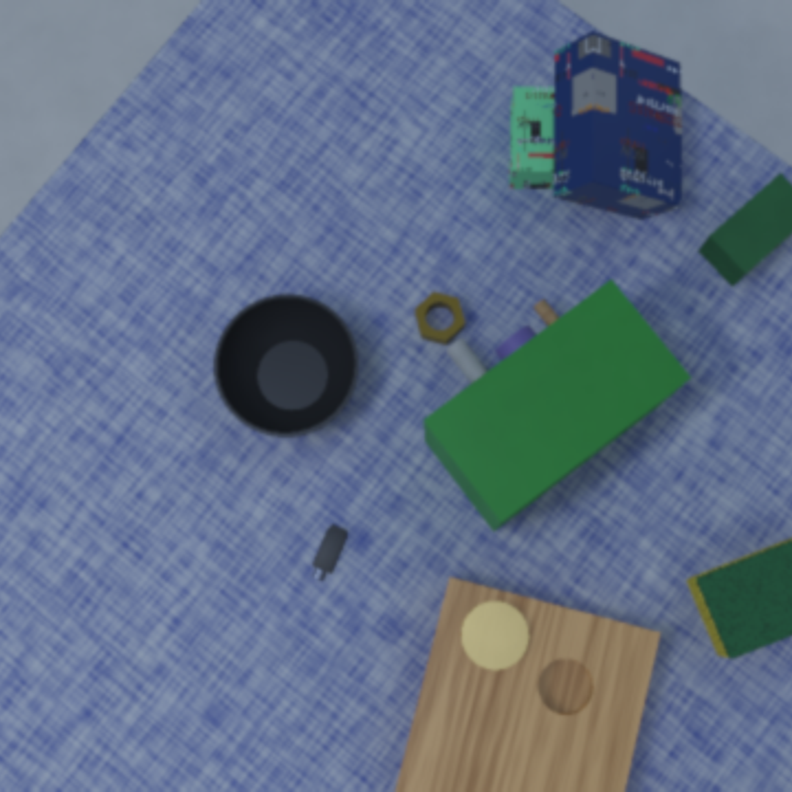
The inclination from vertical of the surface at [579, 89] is 35 degrees.
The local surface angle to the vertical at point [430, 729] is 90 degrees.
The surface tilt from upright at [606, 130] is 55 degrees.
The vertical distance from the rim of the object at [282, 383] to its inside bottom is 3.9 centimeters.
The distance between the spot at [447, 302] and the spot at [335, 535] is 18.0 centimeters.
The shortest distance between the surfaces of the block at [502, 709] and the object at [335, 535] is 7.6 centimeters.
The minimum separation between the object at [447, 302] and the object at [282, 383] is 5.0 centimeters.
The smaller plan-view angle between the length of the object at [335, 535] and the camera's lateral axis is 67 degrees.
